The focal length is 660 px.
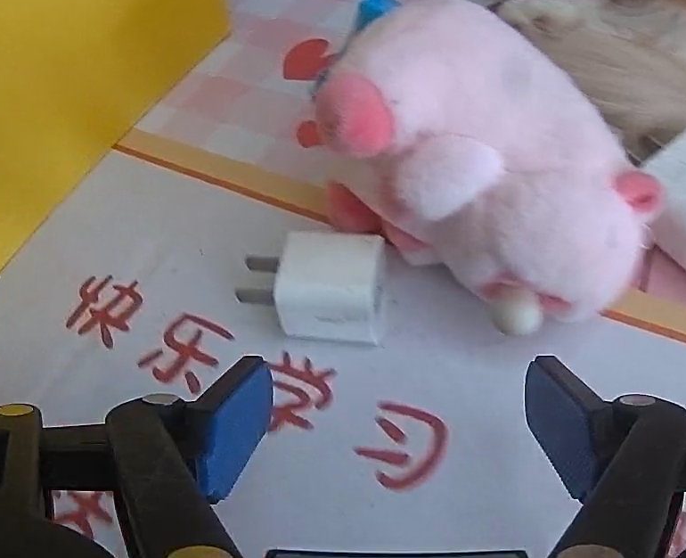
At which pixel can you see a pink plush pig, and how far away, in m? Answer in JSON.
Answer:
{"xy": [491, 154], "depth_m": 0.165}

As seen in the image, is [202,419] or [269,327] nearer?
[202,419]

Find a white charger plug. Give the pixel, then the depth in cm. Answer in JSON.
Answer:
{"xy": [330, 285], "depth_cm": 18.8}

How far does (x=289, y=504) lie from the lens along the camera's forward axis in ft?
0.581

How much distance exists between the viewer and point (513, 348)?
19.8 centimetres

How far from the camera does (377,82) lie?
0.533 feet

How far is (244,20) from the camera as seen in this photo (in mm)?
321

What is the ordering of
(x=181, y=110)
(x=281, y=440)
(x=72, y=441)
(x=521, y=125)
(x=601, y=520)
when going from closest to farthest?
(x=601, y=520)
(x=72, y=441)
(x=521, y=125)
(x=281, y=440)
(x=181, y=110)

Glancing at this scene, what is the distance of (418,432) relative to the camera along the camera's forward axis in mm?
185

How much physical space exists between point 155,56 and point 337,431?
183mm

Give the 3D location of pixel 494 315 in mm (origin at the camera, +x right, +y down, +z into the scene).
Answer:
(43, 11, 187)

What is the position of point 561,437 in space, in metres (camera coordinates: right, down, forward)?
(0.037, 0.028, 0.108)

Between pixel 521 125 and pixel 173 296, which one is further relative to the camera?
pixel 173 296

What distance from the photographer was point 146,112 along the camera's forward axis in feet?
0.928

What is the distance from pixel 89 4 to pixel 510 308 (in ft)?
0.620

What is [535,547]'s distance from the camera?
16.2 centimetres

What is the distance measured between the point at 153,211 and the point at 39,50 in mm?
75

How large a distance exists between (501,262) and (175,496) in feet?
0.397

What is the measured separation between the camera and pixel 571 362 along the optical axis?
0.192 m
